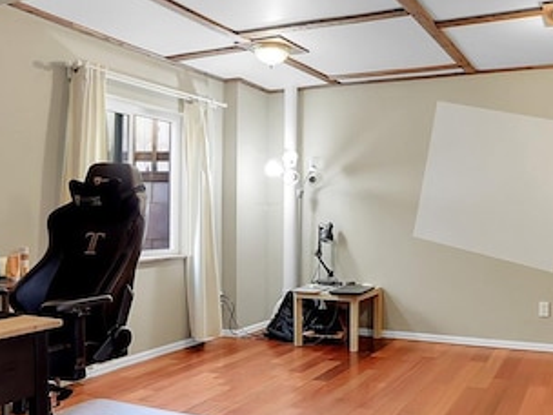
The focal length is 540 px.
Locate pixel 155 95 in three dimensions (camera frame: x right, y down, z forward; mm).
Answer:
(-975, -934, 4904)

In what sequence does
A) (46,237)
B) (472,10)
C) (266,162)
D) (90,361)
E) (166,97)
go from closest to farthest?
(90,361) < (472,10) < (46,237) < (166,97) < (266,162)

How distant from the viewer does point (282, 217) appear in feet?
19.0

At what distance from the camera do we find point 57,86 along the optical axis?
13.7 ft

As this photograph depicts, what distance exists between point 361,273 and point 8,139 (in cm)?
314

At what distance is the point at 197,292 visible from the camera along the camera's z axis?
16.5 feet

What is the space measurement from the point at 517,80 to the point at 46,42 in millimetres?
3713

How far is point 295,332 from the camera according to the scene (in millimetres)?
5050

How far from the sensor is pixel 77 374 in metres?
2.61

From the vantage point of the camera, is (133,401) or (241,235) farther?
(241,235)

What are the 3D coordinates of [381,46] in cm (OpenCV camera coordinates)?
(83, -124, 415)

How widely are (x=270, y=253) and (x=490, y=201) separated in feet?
8.00

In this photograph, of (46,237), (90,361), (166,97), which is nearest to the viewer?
(90,361)

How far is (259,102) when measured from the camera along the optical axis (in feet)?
19.4

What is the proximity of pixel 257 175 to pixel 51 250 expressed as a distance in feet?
9.98

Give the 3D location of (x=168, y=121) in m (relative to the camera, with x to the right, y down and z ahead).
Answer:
(-0.92, -0.76, 5.13)

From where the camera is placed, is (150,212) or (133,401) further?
(150,212)

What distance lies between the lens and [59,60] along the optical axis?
4.17 metres

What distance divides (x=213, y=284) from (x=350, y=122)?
208cm

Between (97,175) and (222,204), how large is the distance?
255cm

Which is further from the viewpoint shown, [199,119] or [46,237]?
[199,119]

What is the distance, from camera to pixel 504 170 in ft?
15.1

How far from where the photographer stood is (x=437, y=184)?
4958 millimetres
